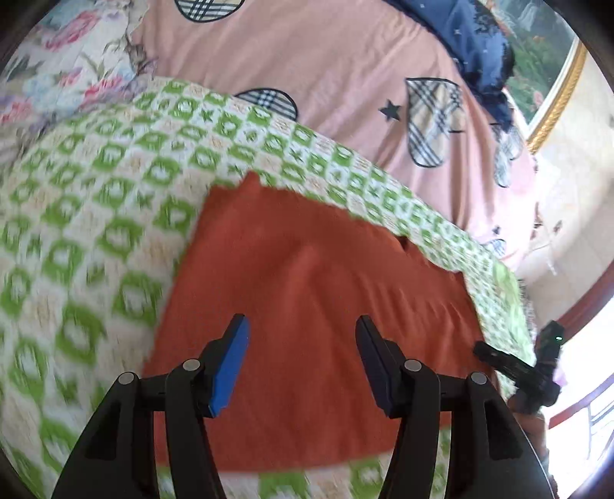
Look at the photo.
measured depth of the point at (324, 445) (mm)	138
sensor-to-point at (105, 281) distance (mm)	139
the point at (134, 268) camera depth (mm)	161
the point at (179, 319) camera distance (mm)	143
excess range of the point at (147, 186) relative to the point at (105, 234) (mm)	50
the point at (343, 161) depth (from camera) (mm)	402
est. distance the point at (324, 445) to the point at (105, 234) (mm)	254
